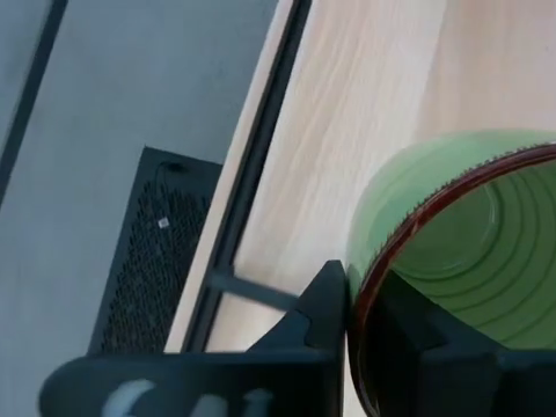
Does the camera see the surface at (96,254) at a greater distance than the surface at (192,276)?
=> yes
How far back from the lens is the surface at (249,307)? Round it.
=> Roughly 0.41 metres.
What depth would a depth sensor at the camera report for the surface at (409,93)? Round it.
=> Close to 0.23 metres.
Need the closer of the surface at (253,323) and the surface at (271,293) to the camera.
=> The surface at (271,293).
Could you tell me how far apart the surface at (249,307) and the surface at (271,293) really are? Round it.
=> 0.17 metres or so.
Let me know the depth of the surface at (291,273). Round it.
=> Maybe 0.24 metres.
